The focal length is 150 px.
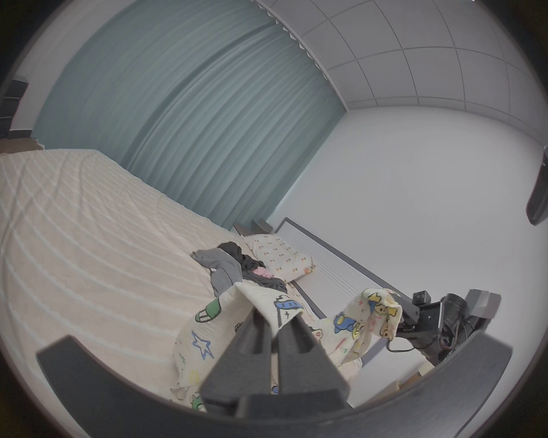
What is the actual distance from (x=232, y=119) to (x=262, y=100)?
16.73 inches

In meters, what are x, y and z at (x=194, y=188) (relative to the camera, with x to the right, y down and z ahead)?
(-0.818, -0.313, 1.416)

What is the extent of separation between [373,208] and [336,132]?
1.460m

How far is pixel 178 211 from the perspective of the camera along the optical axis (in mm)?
995

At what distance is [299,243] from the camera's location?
1378 millimetres

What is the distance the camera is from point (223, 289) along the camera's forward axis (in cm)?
51.6

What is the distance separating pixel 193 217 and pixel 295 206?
1.127 meters

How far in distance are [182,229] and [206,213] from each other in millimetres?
812

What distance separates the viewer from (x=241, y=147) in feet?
4.900

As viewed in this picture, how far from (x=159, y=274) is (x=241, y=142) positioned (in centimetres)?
147.0

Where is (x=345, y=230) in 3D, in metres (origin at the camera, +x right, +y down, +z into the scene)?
(0.601, 0.102, 1.152)

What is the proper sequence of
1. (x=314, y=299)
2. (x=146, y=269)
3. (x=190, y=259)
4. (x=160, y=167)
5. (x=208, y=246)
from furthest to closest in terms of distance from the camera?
(x=160, y=167) > (x=314, y=299) > (x=208, y=246) > (x=190, y=259) > (x=146, y=269)

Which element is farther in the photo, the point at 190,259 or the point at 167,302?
the point at 190,259

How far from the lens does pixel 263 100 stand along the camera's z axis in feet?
4.549

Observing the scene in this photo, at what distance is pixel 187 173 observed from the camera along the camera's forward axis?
132.6cm

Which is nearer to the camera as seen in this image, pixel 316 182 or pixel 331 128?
pixel 316 182

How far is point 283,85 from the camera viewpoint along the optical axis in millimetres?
1400

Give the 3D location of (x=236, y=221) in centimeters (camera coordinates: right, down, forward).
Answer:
(-46.1, 3.9, 184.7)

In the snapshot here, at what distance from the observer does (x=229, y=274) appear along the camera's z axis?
0.585m

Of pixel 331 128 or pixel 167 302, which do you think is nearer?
pixel 167 302

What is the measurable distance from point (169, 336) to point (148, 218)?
0.613 meters

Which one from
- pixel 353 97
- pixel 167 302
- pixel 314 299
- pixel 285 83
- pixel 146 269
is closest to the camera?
pixel 167 302

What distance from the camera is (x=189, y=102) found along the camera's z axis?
1.065 m
